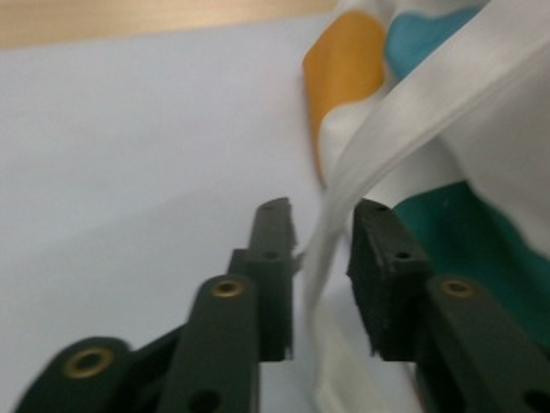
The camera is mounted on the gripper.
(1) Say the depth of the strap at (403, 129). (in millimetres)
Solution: 87 mm.
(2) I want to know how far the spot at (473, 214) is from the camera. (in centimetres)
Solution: 15.5 cm.
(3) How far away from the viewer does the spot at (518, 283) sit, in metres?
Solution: 0.131 m.
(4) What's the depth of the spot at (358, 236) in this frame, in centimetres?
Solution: 9.6 cm.
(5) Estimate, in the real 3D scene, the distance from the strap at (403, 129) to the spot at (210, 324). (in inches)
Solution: 2.4 in.
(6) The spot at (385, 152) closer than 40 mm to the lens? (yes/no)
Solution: No.
